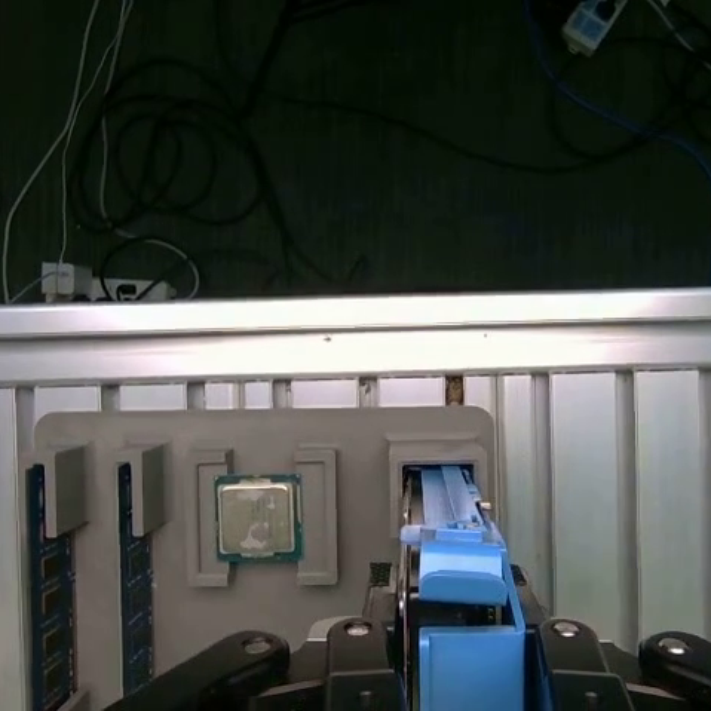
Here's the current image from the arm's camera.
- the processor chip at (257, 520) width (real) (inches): 1.4
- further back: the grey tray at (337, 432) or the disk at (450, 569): grey tray
